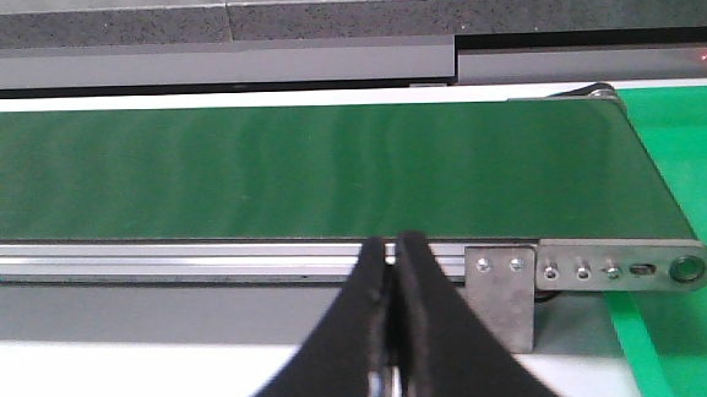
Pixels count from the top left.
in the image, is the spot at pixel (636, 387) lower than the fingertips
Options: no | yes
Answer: yes
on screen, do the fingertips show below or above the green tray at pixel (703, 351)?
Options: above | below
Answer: above
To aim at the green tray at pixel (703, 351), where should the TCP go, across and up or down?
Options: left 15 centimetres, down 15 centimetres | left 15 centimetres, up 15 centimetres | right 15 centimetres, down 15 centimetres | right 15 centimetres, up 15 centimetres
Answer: right 15 centimetres, down 15 centimetres
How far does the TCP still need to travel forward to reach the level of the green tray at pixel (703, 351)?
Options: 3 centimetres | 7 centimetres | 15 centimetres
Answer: 15 centimetres
